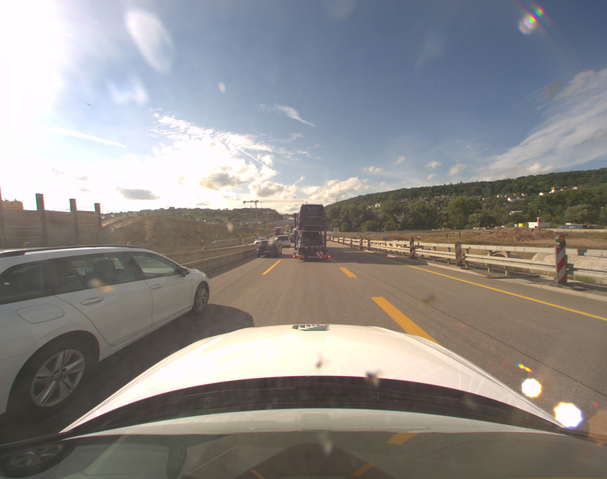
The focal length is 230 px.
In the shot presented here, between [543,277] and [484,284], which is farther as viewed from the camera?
[543,277]

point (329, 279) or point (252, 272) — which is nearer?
point (329, 279)

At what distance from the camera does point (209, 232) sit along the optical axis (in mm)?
49652

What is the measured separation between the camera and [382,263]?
525 inches

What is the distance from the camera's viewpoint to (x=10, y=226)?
1943 centimetres

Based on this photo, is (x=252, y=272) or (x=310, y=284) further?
(x=252, y=272)

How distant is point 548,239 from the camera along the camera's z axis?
6412 centimetres

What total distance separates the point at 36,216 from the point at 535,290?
3559 centimetres

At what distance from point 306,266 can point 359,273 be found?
3.25 m

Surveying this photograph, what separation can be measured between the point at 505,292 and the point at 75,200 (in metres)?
37.0

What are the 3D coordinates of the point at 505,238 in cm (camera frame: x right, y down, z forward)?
(6121, 19, 7026)

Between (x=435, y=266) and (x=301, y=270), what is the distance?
6994 mm

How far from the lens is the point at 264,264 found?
13.5 meters

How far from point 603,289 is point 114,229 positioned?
36.2 meters

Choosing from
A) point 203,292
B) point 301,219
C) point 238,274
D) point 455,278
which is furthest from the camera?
point 301,219

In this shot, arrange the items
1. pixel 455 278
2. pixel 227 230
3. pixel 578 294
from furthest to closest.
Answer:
pixel 227 230 → pixel 455 278 → pixel 578 294

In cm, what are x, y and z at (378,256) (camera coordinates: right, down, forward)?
(558, 143, 1789)

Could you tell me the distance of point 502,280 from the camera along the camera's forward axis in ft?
27.6

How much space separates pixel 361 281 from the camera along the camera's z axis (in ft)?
25.9

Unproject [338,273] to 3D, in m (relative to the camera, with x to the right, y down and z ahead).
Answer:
(1.30, 1.49, 9.65)

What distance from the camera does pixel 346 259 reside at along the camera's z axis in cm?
1584

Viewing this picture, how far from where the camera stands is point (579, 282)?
23.9 ft

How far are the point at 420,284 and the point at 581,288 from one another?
3.99 metres
